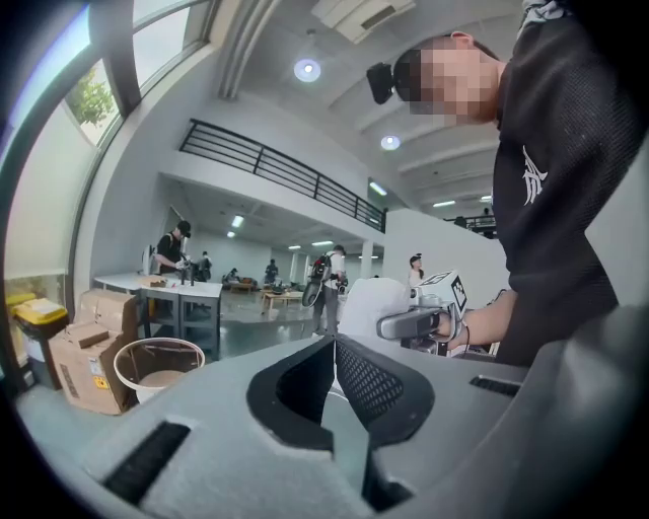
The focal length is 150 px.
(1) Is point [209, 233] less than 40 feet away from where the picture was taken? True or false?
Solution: true
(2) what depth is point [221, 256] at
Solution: Roughly 19.6 feet.
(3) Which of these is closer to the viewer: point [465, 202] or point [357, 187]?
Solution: point [357, 187]
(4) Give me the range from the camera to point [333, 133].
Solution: Close to 13.0 feet.
